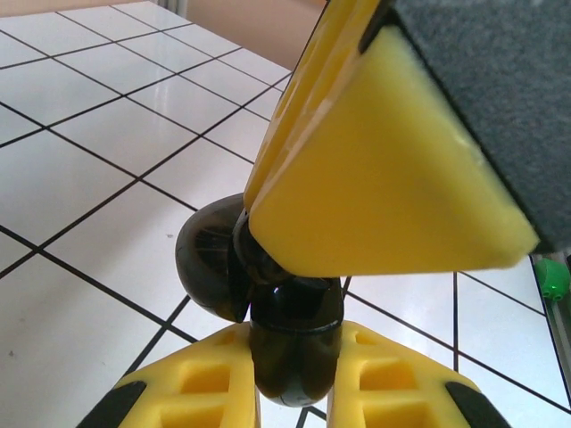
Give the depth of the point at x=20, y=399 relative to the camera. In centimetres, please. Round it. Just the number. 17
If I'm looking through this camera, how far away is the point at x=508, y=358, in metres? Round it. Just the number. 0.29
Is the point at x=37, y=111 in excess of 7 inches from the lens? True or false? true
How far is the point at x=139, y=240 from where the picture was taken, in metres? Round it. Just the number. 0.26
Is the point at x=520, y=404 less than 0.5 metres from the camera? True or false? true
